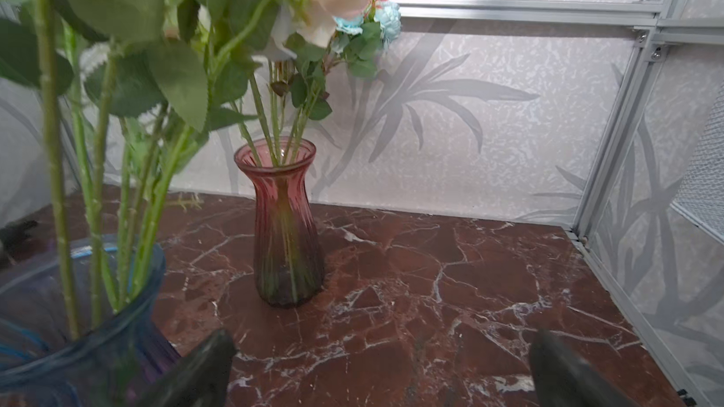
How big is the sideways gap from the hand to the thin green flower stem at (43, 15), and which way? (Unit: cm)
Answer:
About 12.6 cm left.
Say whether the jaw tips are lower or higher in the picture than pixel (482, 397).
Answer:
In the picture, the jaw tips appear higher than pixel (482, 397).
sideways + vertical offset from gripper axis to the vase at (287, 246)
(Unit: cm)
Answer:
Shift 12.6 cm left and 17.4 cm down.
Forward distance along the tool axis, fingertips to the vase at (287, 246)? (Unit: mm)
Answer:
The vase at (287, 246): 253 mm.
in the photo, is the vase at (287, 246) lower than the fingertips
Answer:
No.
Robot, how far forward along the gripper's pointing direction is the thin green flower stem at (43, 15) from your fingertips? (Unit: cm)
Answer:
Estimated 6.0 cm.
